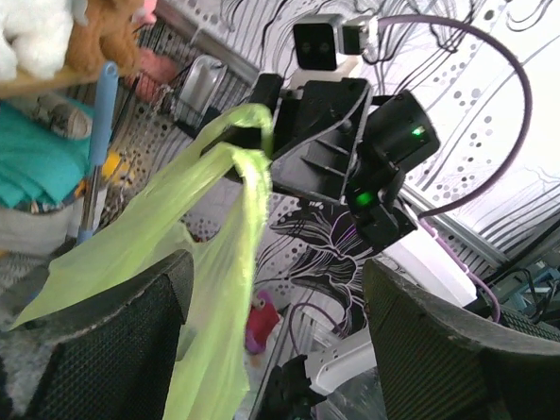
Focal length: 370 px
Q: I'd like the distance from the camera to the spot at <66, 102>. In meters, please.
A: The depth is 0.578 meters.
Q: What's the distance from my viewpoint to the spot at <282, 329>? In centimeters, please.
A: About 92.8 centimeters from the camera.
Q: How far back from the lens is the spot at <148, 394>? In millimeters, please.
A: I'd say 103 millimeters.
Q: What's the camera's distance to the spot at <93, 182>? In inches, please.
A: Around 22.6 inches.
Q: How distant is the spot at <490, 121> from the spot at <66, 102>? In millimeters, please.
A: The distance is about 760 millimeters.
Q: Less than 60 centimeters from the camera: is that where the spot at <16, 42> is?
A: Yes
